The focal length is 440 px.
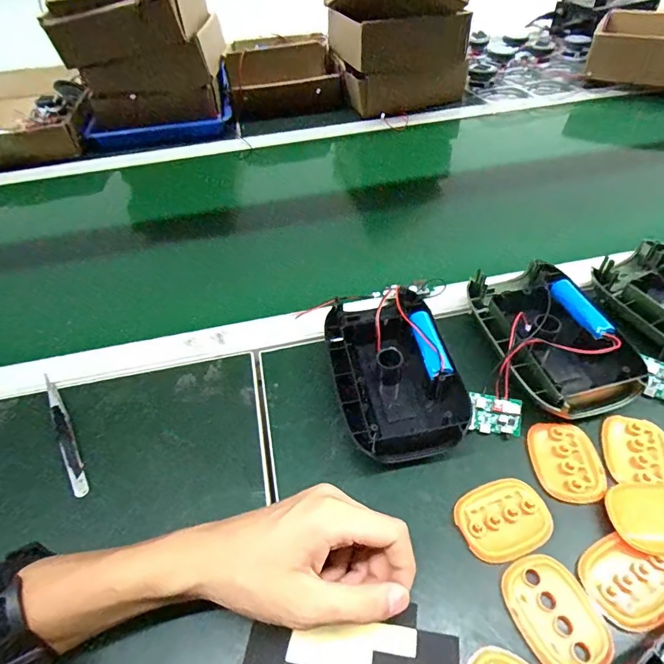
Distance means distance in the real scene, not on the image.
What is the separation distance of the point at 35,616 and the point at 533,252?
40.08 inches

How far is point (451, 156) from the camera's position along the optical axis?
0.86m

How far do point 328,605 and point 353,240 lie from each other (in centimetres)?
71.0

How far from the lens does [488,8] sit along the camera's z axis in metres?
1.10

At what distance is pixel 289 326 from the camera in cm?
44.2

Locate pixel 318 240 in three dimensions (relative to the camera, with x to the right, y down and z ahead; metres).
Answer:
(-0.025, -0.169, 0.821)

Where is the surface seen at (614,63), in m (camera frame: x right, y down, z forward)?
(0.503, -0.479, 0.787)

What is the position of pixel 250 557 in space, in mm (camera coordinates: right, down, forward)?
(-45, 126, 246)

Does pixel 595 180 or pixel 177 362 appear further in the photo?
pixel 595 180

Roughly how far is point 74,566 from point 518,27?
4.300ft

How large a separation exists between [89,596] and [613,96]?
1.04m

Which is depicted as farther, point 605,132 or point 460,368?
point 605,132

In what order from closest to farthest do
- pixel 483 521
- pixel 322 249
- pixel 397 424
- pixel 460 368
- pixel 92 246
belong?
pixel 483 521 → pixel 397 424 → pixel 460 368 → pixel 92 246 → pixel 322 249

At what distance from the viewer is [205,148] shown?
0.78 meters

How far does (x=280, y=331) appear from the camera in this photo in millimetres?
440

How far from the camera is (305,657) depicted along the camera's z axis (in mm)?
256

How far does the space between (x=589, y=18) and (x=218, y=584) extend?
1.26 m

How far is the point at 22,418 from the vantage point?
0.37m

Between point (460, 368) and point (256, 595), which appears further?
point (460, 368)

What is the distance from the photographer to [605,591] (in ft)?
0.89

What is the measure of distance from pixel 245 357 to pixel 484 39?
946mm

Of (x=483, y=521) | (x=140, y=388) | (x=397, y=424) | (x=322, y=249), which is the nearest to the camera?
(x=483, y=521)

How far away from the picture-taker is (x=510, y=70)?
2.933 ft
